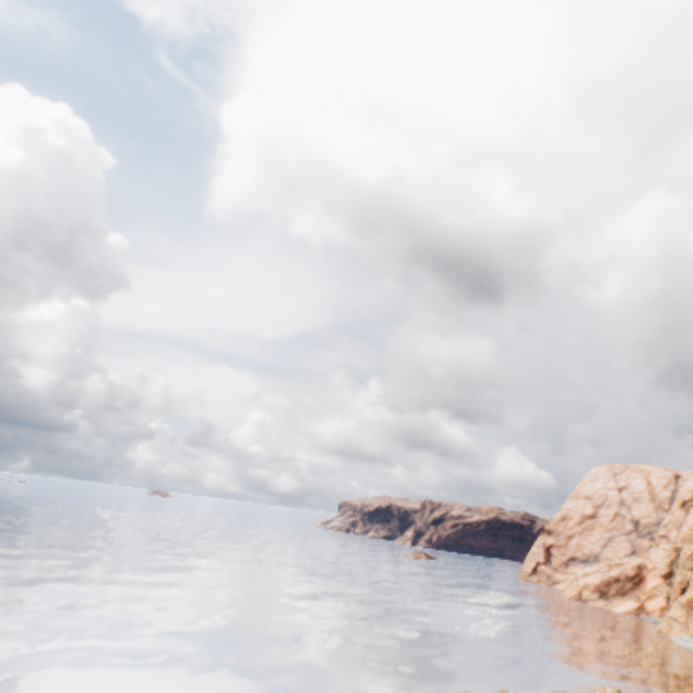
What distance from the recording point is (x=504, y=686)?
127 ft

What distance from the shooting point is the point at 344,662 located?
40662mm

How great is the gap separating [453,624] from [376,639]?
1452 centimetres

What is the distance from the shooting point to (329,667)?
38.8m

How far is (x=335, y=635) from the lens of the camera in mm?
48674

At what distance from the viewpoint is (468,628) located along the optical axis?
58.5 metres

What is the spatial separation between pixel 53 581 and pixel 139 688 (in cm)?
3266

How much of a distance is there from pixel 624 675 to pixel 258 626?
31.2 meters

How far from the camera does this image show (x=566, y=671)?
44673 mm

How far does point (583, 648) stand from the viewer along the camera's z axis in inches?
2144

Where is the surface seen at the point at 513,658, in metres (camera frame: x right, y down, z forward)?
(14.43, 26.87, 47.42)

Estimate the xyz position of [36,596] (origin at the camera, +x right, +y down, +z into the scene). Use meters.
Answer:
(-26.30, 21.70, 51.31)

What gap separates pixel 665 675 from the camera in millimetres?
46986

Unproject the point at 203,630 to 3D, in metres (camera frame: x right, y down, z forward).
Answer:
(-11.06, 22.45, 45.57)

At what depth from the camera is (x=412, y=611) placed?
212 feet

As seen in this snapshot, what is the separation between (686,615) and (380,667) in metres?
49.8
